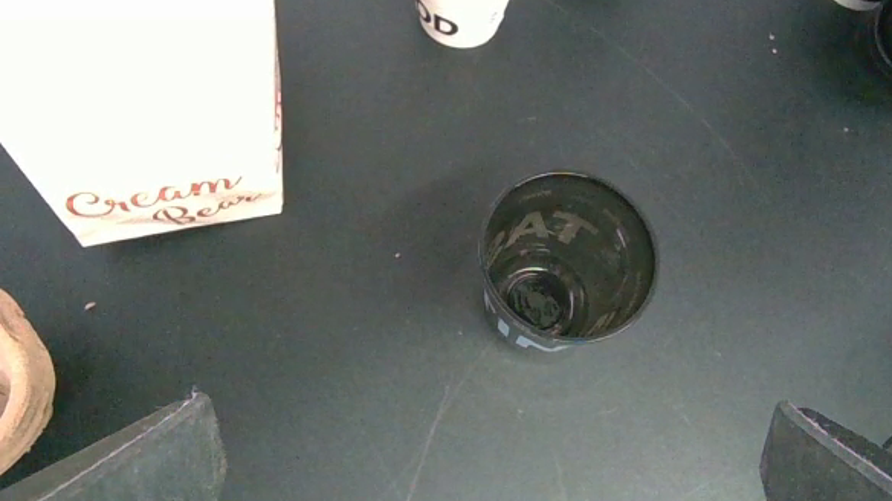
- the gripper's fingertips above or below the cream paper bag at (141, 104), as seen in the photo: below
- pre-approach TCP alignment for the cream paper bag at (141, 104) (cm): 15 to the left and 1 up
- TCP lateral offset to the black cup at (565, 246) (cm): 4 to the right
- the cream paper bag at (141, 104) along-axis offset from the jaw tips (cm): 17
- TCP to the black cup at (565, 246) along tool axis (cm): 25
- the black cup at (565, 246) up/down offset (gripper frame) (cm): 9 down
